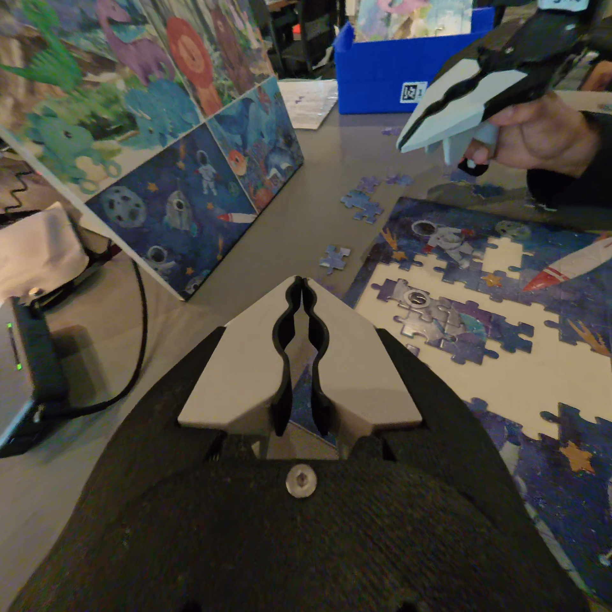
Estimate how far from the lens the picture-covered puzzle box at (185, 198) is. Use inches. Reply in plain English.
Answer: Relative to the camera, the picture-covered puzzle box at (185, 198) sits at a depth of 9.8in.
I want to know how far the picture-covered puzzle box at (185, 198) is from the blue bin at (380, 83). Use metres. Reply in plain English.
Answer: The direct distance between the picture-covered puzzle box at (185, 198) and the blue bin at (380, 83) works out to 0.436m.
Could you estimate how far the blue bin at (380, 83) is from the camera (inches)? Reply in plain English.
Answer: Looking through the camera, the blue bin at (380, 83) is about 18.0in away.
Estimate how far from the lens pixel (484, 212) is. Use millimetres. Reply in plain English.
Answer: From the viewpoint of this photo, pixel (484, 212) is 300mm away.
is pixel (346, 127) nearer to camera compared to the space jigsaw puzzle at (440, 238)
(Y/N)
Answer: N
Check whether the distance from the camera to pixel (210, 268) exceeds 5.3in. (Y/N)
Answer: Y
